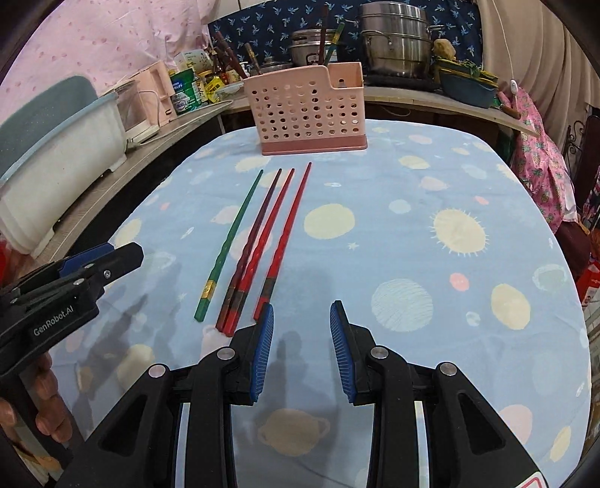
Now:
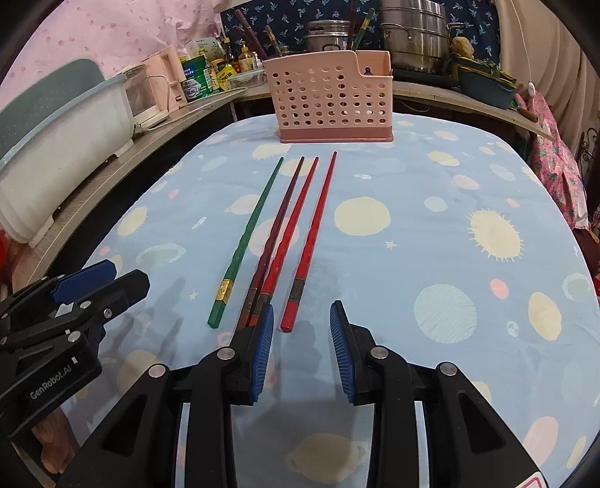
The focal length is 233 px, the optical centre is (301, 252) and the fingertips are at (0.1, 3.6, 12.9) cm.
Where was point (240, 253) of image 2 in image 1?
[222, 257]
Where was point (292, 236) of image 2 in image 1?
[266, 242]
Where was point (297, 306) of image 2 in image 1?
[268, 302]
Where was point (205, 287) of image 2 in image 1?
[192, 288]
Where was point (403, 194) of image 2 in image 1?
[369, 199]
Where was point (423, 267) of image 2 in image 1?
[382, 265]
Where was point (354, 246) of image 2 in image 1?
[321, 248]
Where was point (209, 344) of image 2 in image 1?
[195, 335]
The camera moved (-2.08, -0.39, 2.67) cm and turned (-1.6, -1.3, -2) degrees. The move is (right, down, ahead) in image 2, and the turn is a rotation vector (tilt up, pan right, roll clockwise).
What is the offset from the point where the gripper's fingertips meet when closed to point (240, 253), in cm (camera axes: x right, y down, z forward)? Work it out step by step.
Same point in image 1: (222, 257)
Lens distortion: too large to triangulate
Depth by eye ≈ 19.8 cm
Right of the camera = (x - centre x) · depth / focal length = (240 - 301) · 19.8 / 233 = -5.2 cm
Down from the camera = (y - centre y) · depth / focal length = (253 - 252) · 19.8 / 233 = 0.1 cm
From the fingertips = (right, down, depth) - fingertips = (-5.2, 0.1, 19.8) - (0.1, 3.6, 12.9) = (-5.3, -3.5, 6.9) cm
Between the fingers? no
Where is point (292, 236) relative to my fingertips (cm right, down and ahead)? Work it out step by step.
Same point in image 1: (266, 242)
Lens distortion: small
Corrected for the turn = (266, 242) rotated by (1.6, 1.3, 2) degrees = (272, 234)
Shift in x = 272 - 292 = -20 px
Pixels from centre = 272 - 301 = -29 px
Depth = (focal length · move right - pixels from centre · move ahead) / shift = (233 · (-2.08) - (-29) · 2.67) / (-20) = (-484.64 - (-77.43)) / (-20) = -407.21 / (-20) = 20.4 cm
Right of the camera = (x - centre x) · depth / focal length = (292 - 301) · 20.4 / 233 = -0.8 cm
Down from the camera = (y - centre y) · depth / focal length = (236 - 252) · 20.4 / 233 = -1.4 cm
From the fingertips = (right, down, depth) - fingertips = (-0.8, -1.4, 20.4) - (0.1, 3.6, 12.9) = (-0.9, -5.0, 7.5) cm
Between the fingers? no
